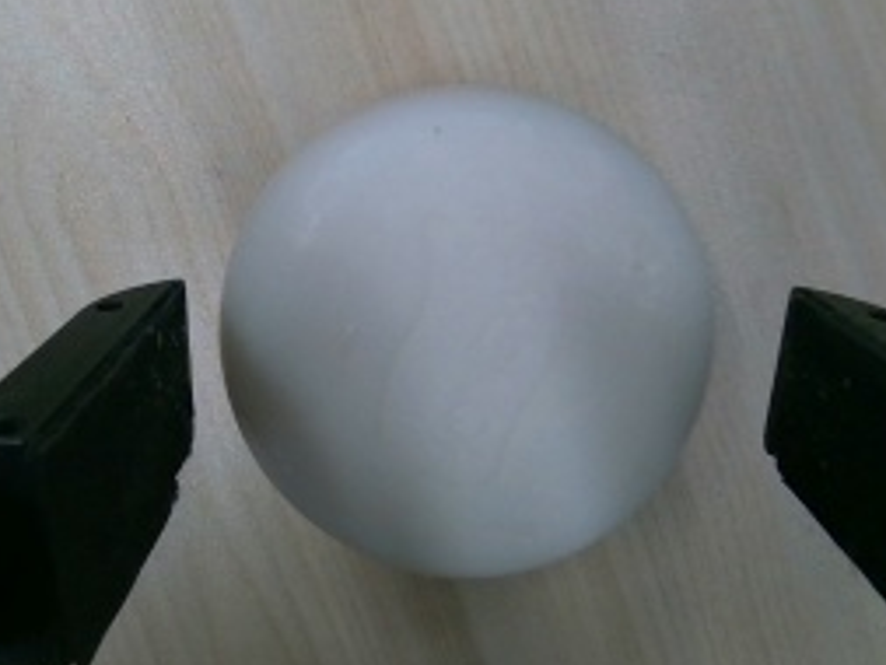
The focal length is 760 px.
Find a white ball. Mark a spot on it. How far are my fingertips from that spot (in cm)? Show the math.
Where the fingertips would meet: pixel (465, 309), depth ≈ 11.2 cm
White ball: pixel (471, 327), depth ≈ 9.6 cm
Forward = object depth - fingertip depth = 9.6 - 11.2 = -1.6 cm
Right of the fingertips ≈ -0.1 cm
Down from the fingertips ≈ 0.1 cm
Total distance = √(forward² + right² + down²) = √((-1.6)² + (-0.1)² + 0.1²) = 1.6 cm
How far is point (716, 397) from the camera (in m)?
0.133
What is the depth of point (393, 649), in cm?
13.9
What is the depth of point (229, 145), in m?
0.129
